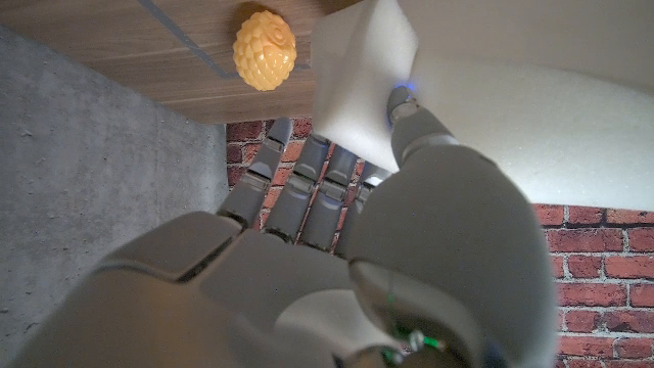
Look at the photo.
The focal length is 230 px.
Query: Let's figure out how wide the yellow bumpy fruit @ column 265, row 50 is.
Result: I'd estimate 9.4 cm.
